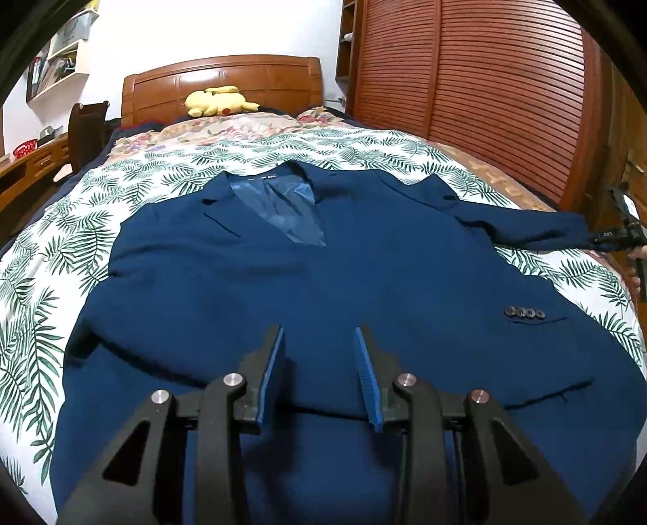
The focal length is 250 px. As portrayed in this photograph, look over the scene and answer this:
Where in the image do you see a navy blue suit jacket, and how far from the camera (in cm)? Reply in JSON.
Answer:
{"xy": [307, 291], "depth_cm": 19.8}

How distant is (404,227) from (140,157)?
857mm

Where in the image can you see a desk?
(28, 162)

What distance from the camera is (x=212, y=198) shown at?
1.076 feet

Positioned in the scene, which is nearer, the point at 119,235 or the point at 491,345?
the point at 491,345

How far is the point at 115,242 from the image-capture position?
0.209 metres

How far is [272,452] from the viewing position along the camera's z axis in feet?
0.306

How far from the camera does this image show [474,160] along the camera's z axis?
0.560m

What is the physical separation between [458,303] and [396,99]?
1.252 m

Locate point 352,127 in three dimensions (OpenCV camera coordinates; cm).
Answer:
(15.4, -70.7, 109.4)

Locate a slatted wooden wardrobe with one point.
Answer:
[485, 81]

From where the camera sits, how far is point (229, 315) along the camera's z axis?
0.531 ft

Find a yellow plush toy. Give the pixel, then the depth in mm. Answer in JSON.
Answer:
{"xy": [220, 101], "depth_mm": 1152}

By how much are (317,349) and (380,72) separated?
150.1 cm

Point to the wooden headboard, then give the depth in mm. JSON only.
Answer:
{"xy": [223, 81], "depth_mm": 1209}

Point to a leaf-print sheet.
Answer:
[49, 283]

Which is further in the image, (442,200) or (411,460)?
(442,200)

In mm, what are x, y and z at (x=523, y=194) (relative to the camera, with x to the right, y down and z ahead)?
(508, -188, 449)

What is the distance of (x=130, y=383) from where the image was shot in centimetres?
10.5

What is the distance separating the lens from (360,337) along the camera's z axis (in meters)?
0.106

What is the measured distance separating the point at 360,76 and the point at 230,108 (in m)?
0.833

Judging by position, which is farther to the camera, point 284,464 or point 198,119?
point 198,119

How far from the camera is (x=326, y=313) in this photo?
179mm
